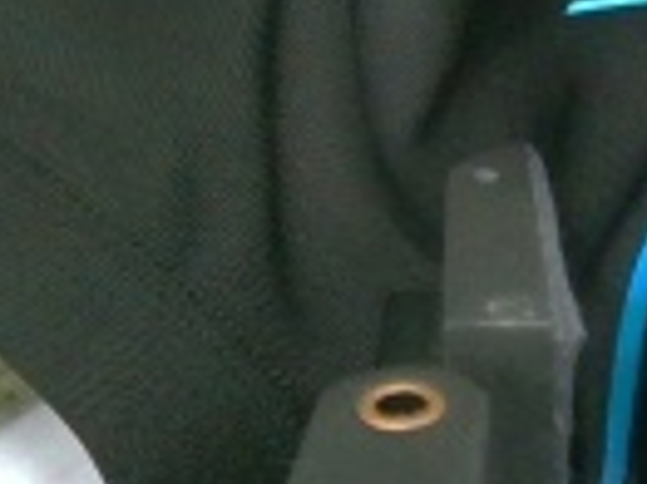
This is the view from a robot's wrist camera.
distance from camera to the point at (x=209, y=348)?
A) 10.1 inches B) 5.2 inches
B

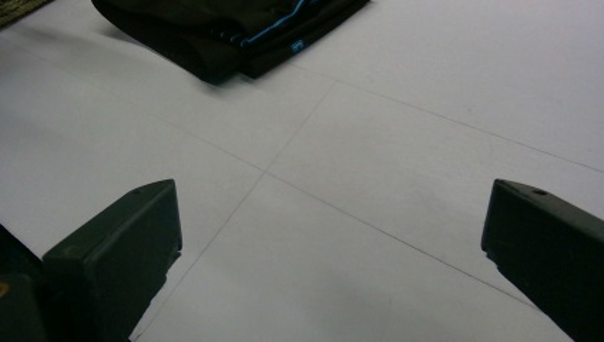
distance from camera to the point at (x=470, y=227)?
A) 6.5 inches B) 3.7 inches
A

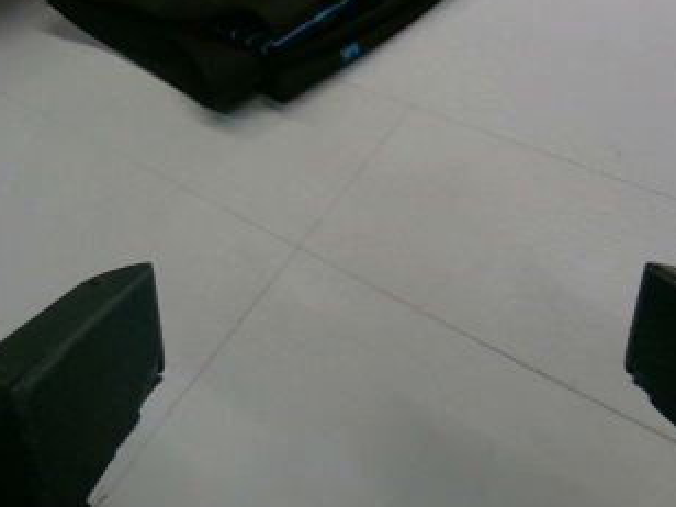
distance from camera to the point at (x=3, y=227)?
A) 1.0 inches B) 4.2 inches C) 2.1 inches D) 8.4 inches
D

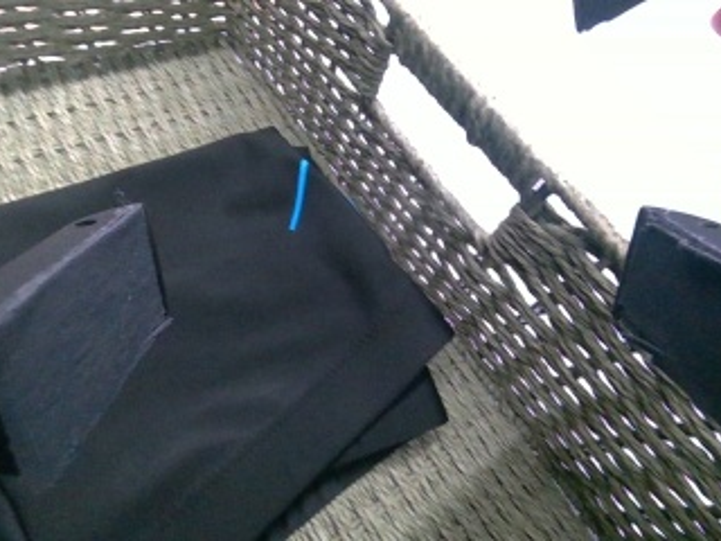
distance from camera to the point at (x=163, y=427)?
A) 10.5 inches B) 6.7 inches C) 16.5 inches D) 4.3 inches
B

